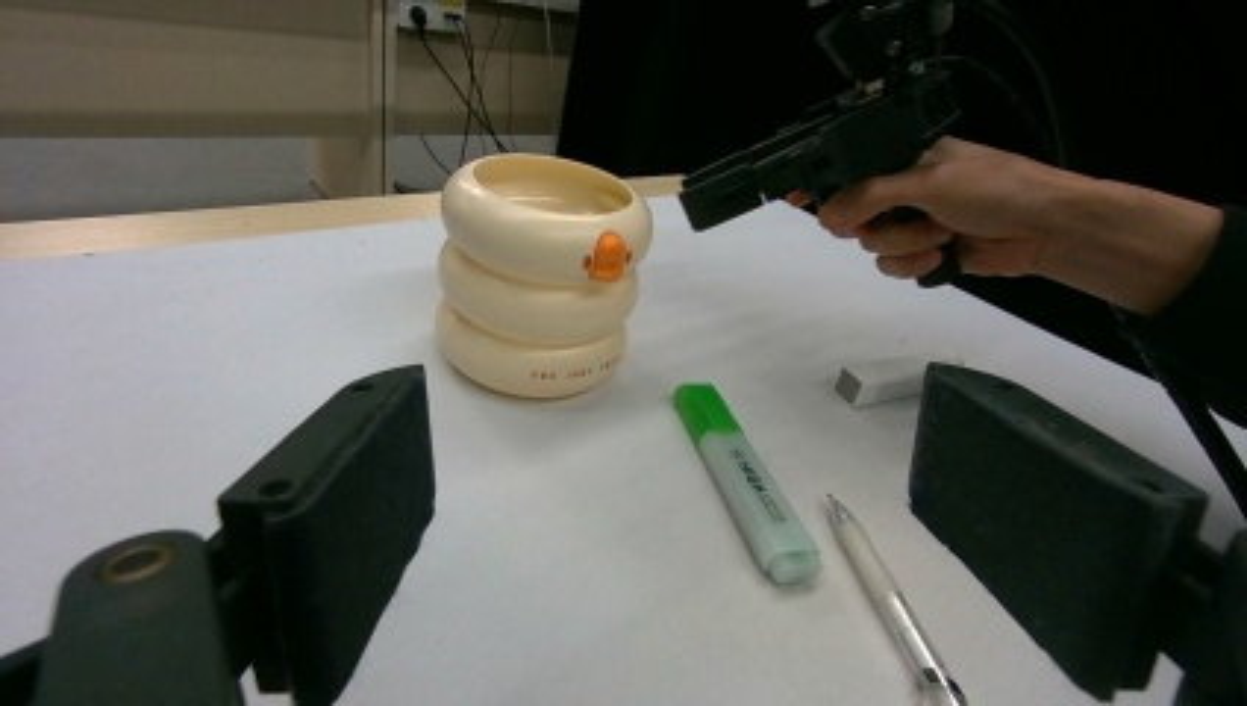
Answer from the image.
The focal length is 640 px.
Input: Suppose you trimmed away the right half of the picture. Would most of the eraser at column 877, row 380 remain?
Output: no
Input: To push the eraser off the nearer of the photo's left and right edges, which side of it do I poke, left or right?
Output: left
